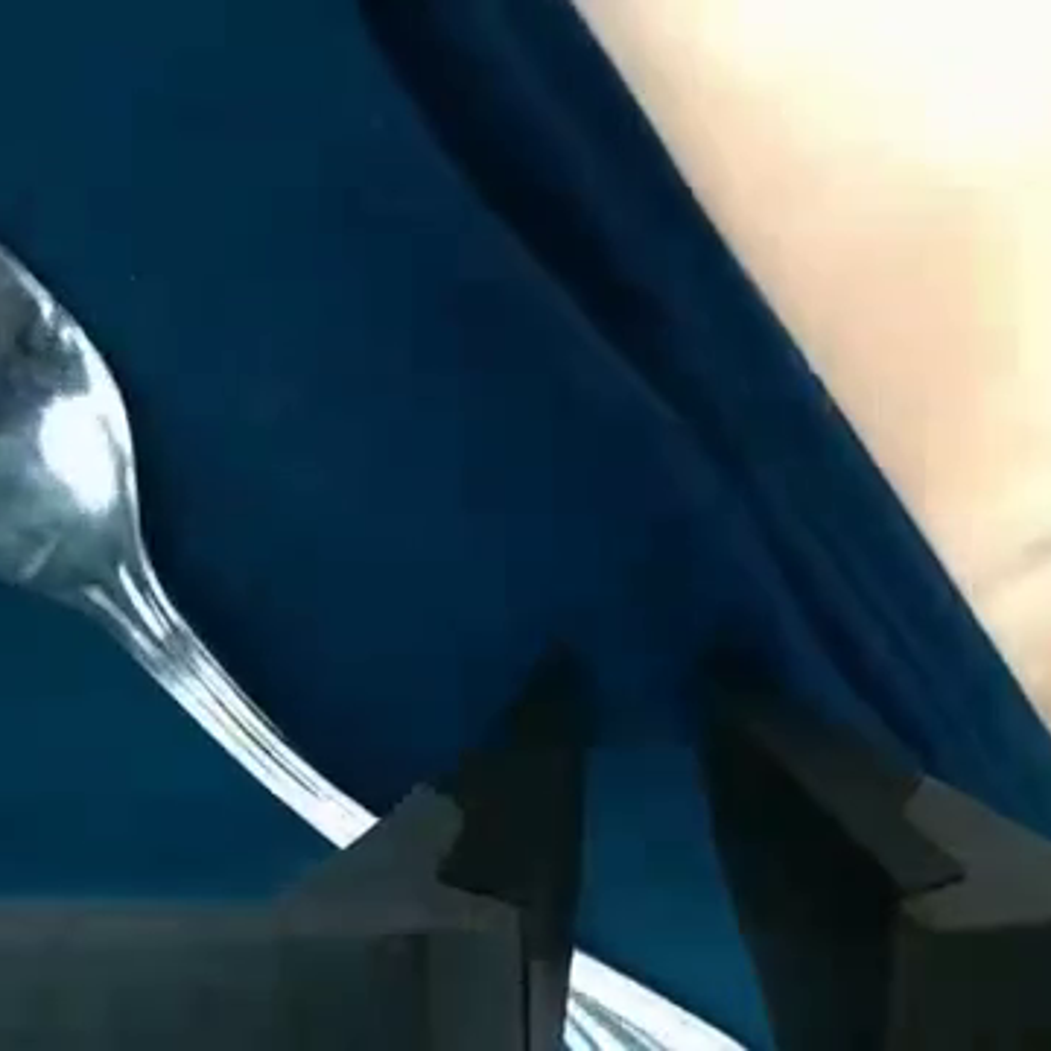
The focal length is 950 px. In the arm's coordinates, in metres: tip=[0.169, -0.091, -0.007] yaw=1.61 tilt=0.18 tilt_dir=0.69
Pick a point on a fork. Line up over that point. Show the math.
Fork: at (1, 439)
Going straight down, the gripper lands at: (642, 682)
Gap right in the picture ≈ -0.067 m
Gap up in the picture ≈ 0.033 m
Picture right, in the arm's axes = (cos(yaw), sin(yaw)) = (cos(1.61), sin(1.61)) = (-0.039, 0.999)
Picture up, in the arm's axes = (-sin(yaw), cos(yaw)) = (-0.999, -0.039)
Move = gap right * picture right + gap up * picture up = -0.067 * (-0.039, 0.999) + 0.033 * (-0.999, -0.039) = (-0.030, -0.068) m
Target = tip + move = (0.169, -0.091) + (-0.030, -0.068) = (0.139, -0.159) m
Distance to move = sqrt((-0.030)^2 + (-0.068)^2) = 0.074 m
Lined up already (within 0.02 m)? 0.074 >= 0.02, so no
